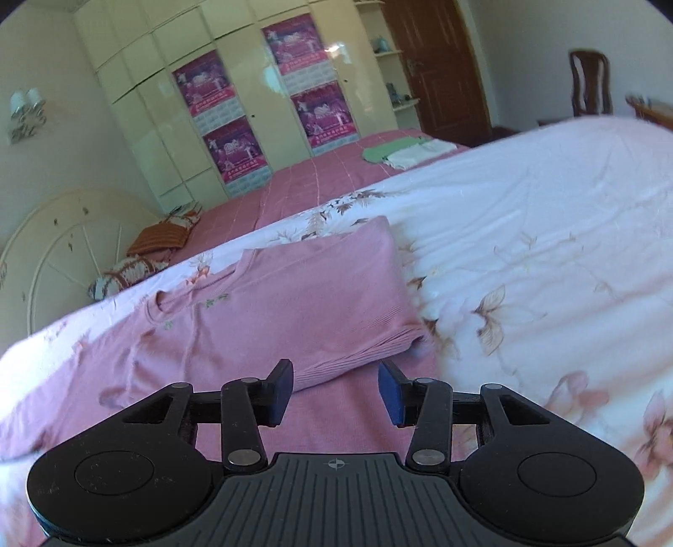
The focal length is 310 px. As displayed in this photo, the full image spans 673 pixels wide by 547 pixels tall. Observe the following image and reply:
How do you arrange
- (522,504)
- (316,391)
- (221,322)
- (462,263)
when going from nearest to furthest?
(522,504) → (316,391) → (462,263) → (221,322)

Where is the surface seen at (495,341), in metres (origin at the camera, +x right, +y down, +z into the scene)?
(0.108, 0.033, 0.194)

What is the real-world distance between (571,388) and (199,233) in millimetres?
1827

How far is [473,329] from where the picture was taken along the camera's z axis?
8.17 inches

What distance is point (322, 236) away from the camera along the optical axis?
0.394m

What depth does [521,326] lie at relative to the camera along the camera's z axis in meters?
0.193

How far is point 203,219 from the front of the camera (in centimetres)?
188.5

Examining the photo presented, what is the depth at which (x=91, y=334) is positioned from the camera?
460mm

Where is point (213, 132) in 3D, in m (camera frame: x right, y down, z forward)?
(-0.945, -1.225, 2.062)

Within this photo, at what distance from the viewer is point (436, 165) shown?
453 millimetres

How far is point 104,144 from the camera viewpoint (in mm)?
1622

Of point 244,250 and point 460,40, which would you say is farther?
point 460,40

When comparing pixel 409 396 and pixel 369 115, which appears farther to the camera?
pixel 369 115

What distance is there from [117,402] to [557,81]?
9.592 feet

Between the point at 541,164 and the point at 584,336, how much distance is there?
0.990ft

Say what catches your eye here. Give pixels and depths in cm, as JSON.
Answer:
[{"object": "white floral bedspread", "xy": [526, 219], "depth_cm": 27.6}, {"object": "pink quilt", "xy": [320, 177], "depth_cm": 144.9}]

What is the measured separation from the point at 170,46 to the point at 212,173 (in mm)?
1159

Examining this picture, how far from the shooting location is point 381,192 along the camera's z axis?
0.436 m
